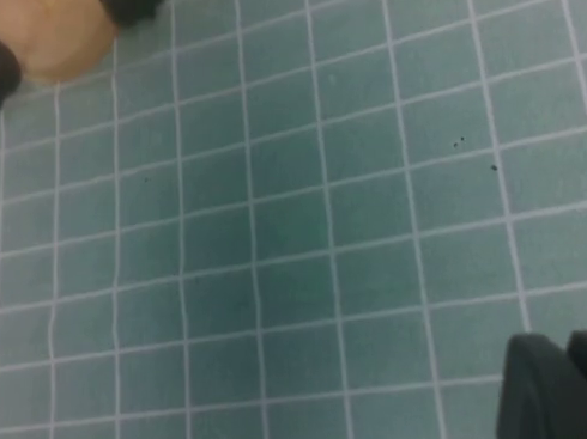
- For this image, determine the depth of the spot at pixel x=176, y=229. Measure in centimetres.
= 46.5
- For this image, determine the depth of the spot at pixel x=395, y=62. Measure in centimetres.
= 44.7
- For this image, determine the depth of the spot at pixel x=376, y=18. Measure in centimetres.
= 46.2
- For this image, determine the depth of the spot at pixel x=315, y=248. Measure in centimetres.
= 42.6
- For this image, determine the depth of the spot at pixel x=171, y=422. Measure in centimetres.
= 42.5
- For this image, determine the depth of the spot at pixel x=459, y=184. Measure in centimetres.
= 40.7
